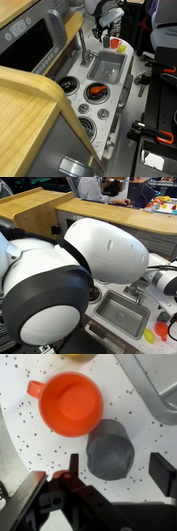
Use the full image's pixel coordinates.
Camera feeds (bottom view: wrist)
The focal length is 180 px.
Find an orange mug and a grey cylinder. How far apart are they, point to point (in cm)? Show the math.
Orange mug: pixel (73, 402), depth ≈ 18.2 cm
Grey cylinder: pixel (110, 454), depth ≈ 14.9 cm
Offset across the image ≈ 6.0 cm
Depth offset = 18.2 - 14.9 = 3.3 cm
Total distance = sqrt(offset across the image^2 + depth offset^2) = sqrt(6.0^2 + 3.3^2) = 6.8 cm
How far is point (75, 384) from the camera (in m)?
0.175
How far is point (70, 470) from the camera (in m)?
0.128
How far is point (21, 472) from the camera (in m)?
0.880
